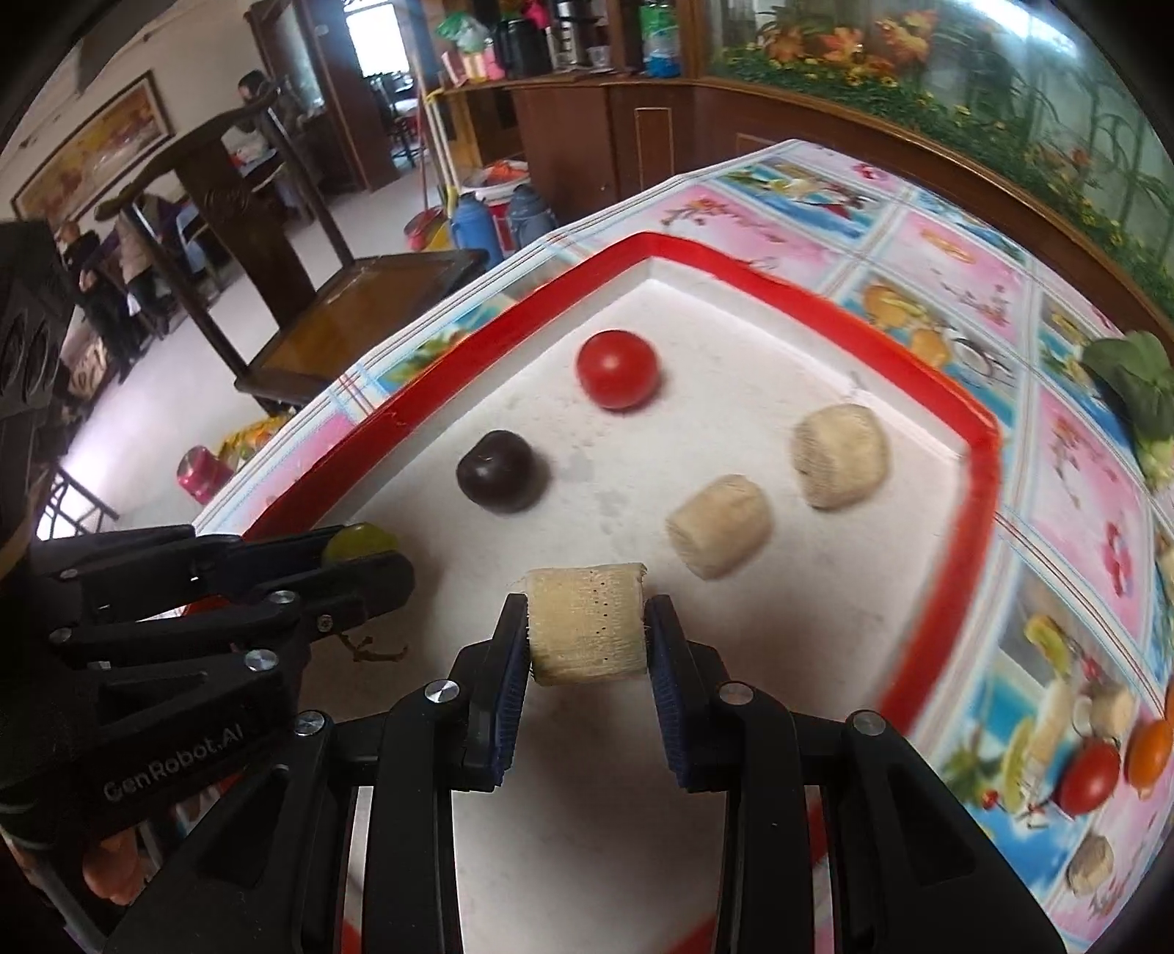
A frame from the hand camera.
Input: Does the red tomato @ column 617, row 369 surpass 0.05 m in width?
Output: no
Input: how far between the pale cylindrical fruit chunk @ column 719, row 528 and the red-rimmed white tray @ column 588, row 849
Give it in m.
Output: 0.103
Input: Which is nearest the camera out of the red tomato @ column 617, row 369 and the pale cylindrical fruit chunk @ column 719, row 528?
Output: pale cylindrical fruit chunk
